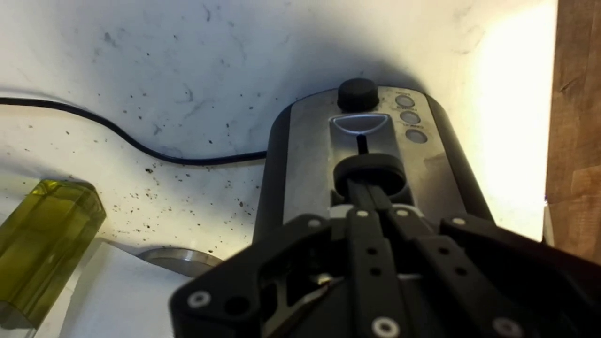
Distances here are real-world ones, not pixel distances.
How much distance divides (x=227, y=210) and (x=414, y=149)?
24.5cm

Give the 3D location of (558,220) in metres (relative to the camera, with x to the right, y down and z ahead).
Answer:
(1.283, 0.254, 1.729)

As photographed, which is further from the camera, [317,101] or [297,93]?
[297,93]

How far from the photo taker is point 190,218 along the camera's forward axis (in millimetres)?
399

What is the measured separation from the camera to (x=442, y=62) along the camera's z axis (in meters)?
0.265

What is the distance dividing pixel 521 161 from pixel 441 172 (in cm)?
18.2

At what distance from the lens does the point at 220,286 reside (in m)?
0.090

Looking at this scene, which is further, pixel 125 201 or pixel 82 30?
pixel 125 201

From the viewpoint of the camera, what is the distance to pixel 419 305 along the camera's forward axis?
8.6 cm

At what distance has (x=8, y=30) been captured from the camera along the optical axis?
0.863 ft

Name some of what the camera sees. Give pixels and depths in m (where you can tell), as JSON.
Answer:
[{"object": "faceplate", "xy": [309, 162], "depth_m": 0.209}, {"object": "toaster lever", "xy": [371, 160], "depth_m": 0.181}, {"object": "oil bottle", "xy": [51, 244], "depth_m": 0.319}, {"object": "round dial", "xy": [358, 94], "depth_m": 0.232}, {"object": "power cord", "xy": [197, 162]}, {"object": "buttons", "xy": [410, 117], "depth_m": 0.231}]

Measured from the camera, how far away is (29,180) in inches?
14.53

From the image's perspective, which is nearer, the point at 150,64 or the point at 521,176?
the point at 150,64

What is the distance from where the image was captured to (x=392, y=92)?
0.833ft

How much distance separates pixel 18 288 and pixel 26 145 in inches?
5.42

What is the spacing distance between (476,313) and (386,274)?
0.022 m

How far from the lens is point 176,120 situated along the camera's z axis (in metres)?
0.310

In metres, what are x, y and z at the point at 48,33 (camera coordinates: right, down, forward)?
(-0.194, -0.105, 0.263)
